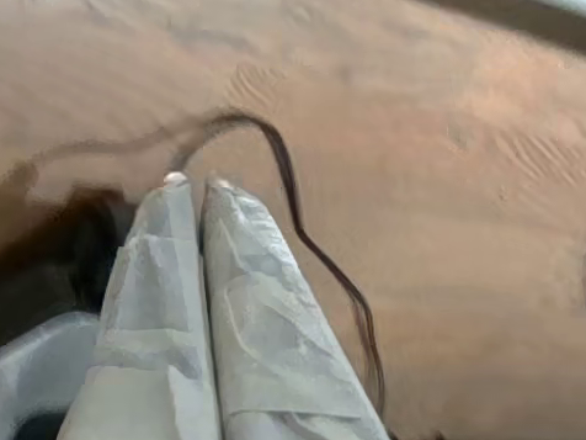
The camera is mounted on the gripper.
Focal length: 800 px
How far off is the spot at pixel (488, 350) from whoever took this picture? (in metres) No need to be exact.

1.3 m

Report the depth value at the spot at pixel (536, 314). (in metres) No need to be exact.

1.3 m

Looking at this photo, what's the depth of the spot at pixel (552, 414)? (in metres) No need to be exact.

1.5 m

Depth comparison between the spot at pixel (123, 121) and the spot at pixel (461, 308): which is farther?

the spot at pixel (461, 308)

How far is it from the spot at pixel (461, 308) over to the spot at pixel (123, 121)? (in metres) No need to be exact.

0.6 m

